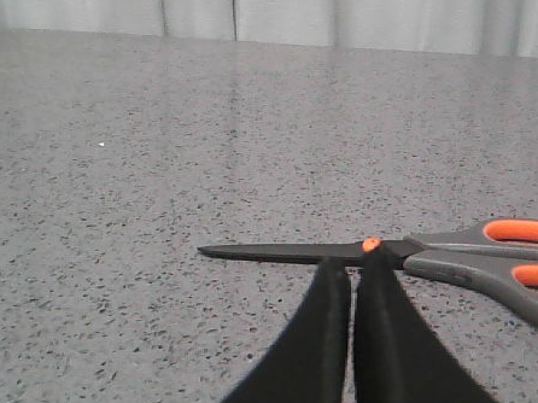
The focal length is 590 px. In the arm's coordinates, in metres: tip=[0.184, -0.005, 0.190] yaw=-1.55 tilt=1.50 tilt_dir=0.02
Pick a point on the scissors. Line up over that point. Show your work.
Scissors: at (475, 262)
Spot straight below the gripper: below the picture
Offset right in the picture ≈ 0.062 m
Offset up in the picture ≈ 0.130 m
Picture right, in the arm's axes = (cos(yaw), sin(yaw)) = (cos(-1.55), sin(-1.55)) = (0.021, -1.000)
Picture up, in the arm's axes = (-sin(yaw), cos(yaw)) = (1.000, 0.021)
Move = offset right · picture right + offset up · picture up = 0.062 · (0.021, -1.000) + 0.130 · (1.000, 0.021) = (0.131, -0.059) m
New position = tip + move = (0.184, -0.005) + (0.131, -0.059) = (0.315, -0.064) m
Length of the move = √(0.131² + (-0.059)²) = 0.144 m
Lined up already (within 0.02 m)? 0.144 ≥ 0.02, so no
